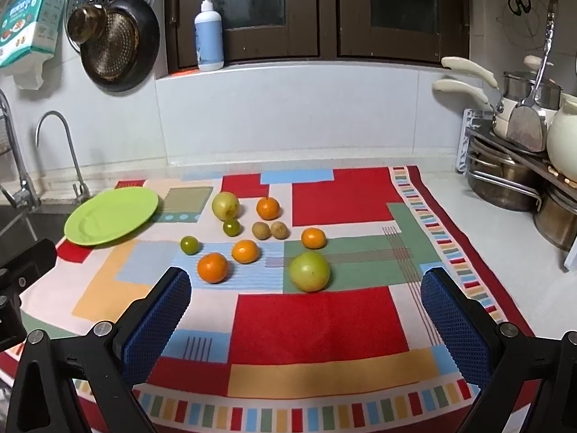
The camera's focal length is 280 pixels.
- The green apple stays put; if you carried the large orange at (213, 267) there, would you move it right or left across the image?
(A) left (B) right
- (B) right
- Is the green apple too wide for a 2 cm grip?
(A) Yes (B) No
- (A) Yes
